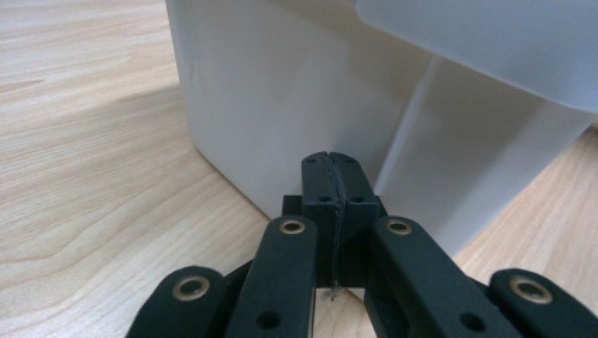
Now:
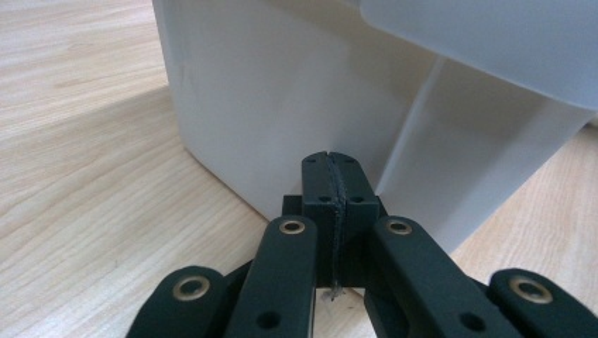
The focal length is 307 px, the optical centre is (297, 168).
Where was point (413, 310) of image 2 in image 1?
on the gripper
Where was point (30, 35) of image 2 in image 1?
[92, 47]
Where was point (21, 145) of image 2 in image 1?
[89, 163]
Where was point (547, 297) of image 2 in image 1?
on the gripper
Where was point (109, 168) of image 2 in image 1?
[173, 191]
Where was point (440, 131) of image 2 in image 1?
moved
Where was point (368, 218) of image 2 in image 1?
on the gripper
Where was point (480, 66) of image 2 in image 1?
moved
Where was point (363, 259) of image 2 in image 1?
on the gripper
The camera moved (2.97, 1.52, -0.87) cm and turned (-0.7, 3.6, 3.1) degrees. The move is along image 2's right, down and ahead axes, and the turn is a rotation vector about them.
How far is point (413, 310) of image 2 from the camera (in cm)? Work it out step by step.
In image 1: it moves with the camera, so can't triangulate
Depth by eye ≈ 5.4 cm
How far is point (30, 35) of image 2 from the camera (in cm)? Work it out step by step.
In image 1: (92, 47)
Lens distortion: small
Corrected for the turn = (92, 47) rotated by (0.7, -3.6, -3.1) degrees = (55, 49)
Disparity in x = 55 - 30 = 25 px
Pixels from centre = 55 - 297 = -242 px
Depth = (focal length × move right - pixels from centre × move ahead) / disparity = (307 × 2.97 - (-242) × (-0.87)) / 25 = (911.79 - 210.54) / 25 = 701.25 / 25 = 28.1 cm
